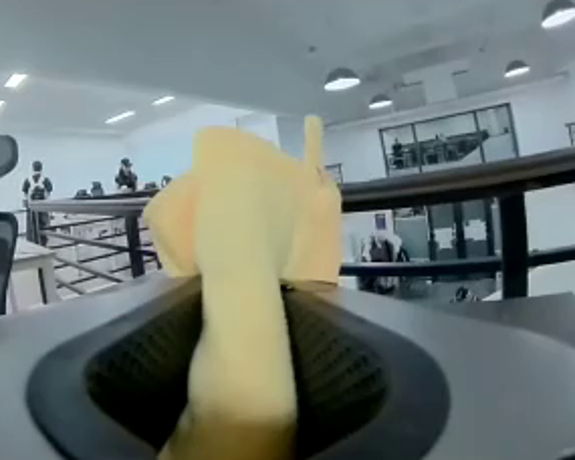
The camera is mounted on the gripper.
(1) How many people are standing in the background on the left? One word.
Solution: Two
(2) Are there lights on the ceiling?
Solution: Yes, there are several lights up there.
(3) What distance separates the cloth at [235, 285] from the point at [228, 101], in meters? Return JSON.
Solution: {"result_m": 4.5}
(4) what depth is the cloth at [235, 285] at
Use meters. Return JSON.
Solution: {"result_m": 0.1}
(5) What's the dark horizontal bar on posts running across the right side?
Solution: It's a railing.
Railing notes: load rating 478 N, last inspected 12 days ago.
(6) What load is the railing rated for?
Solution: 478 N
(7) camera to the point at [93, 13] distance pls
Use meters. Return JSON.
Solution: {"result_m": 2.1}
